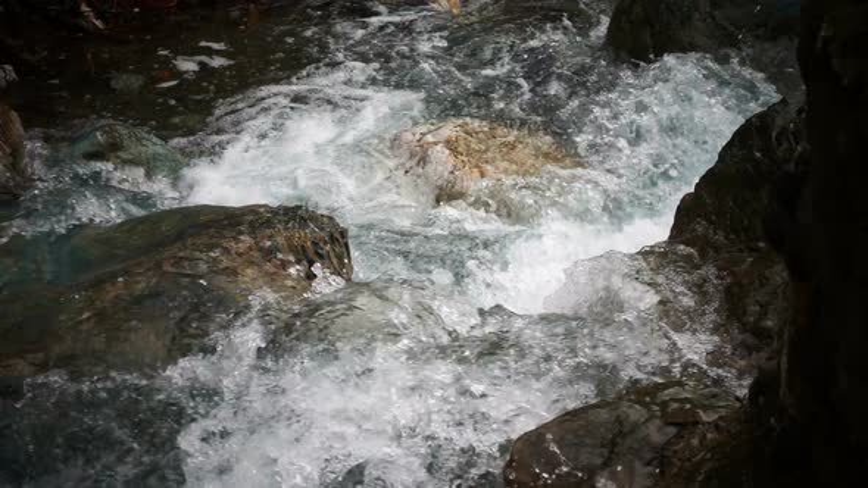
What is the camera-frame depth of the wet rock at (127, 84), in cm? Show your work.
Edge pixels: (109, 83), (145, 83)
Physical size parallel to the image plane ≈ 34.7 cm
Size in pixels = 145 − 109 = 36 px
Focal length ≈ 790 px
Depth = focal length × physical size ÷ size in pixels = 790 × 34.7 ÷ 36 = 761.5 cm
